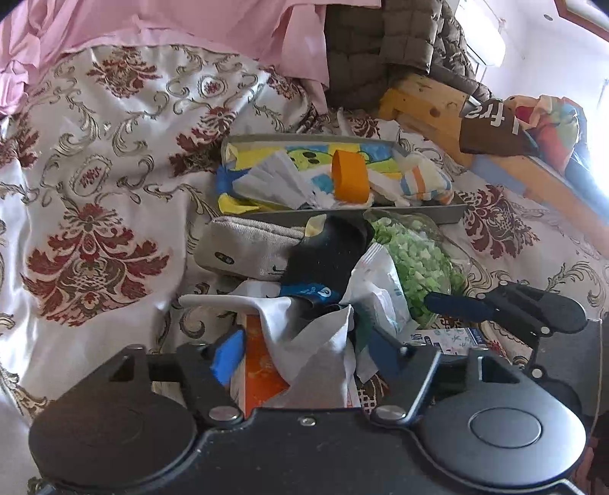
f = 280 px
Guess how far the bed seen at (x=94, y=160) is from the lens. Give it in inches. 11.8 inches.
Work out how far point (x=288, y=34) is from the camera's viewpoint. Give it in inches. 22.3 inches.
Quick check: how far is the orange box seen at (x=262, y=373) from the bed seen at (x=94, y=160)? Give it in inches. 14.7 inches.
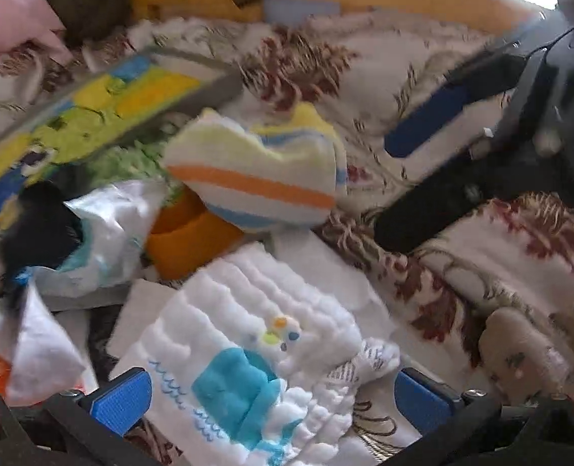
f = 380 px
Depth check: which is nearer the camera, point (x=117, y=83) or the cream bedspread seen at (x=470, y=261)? The cream bedspread seen at (x=470, y=261).
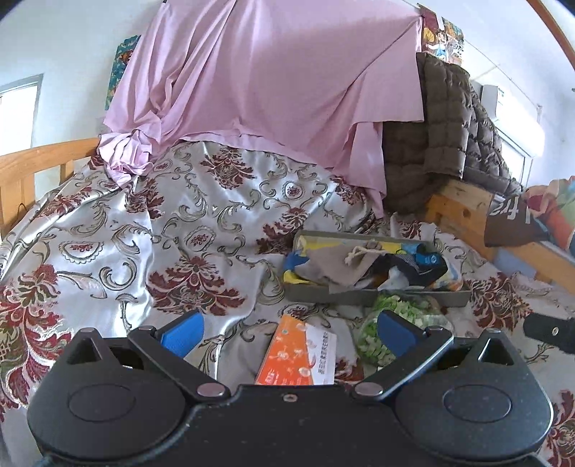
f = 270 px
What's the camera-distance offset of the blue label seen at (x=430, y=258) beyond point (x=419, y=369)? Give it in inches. 14.5 inches.
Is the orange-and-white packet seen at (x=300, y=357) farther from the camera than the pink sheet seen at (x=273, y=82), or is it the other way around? The pink sheet.
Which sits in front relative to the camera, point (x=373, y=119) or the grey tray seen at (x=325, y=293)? The grey tray seen at (x=325, y=293).
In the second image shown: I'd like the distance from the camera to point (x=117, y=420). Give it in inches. 3.8 inches.
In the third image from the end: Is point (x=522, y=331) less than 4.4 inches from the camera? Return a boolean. False
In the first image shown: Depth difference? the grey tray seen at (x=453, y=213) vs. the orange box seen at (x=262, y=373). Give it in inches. 9.1 inches.
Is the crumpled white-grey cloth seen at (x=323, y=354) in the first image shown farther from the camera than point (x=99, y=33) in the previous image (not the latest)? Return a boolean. False
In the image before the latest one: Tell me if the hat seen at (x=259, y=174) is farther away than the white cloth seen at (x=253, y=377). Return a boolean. True
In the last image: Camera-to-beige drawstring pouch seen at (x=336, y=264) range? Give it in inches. 17.1 inches.
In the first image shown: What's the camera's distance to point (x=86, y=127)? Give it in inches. 11.8 inches.
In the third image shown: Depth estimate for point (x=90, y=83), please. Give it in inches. 31.6 inches.
